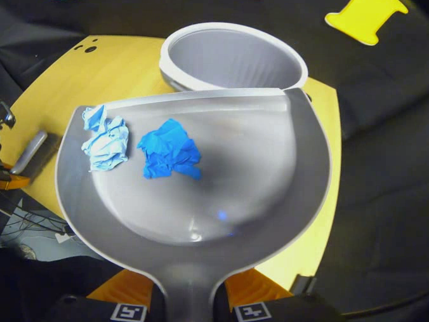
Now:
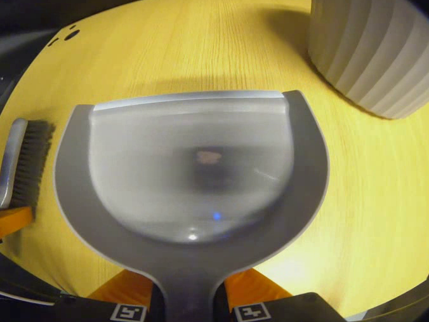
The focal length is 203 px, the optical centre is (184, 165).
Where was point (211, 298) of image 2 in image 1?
on the gripper
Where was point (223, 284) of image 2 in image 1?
on the gripper
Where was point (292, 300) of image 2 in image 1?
on the gripper
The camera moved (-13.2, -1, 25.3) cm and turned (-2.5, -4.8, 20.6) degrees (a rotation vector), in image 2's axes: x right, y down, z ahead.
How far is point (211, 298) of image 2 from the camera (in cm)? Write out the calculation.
Match in image 1: it moves with the camera, so can't triangulate
Depth by eye ≈ 8.3 cm
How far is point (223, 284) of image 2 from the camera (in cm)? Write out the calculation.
Match in image 1: it moves with the camera, so can't triangulate
Depth by eye ≈ 9.0 cm
